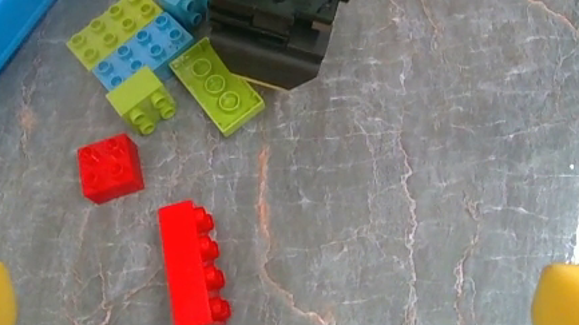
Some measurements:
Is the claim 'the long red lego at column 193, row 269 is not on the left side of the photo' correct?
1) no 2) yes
1) no
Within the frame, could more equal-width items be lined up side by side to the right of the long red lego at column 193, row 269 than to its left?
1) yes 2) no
1) yes
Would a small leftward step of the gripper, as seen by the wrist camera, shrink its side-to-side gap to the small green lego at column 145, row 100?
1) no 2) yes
2) yes
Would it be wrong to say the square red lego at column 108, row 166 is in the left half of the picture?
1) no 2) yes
1) no
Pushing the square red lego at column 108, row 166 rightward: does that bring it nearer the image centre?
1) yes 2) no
1) yes
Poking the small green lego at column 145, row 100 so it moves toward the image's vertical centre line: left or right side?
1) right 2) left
2) left
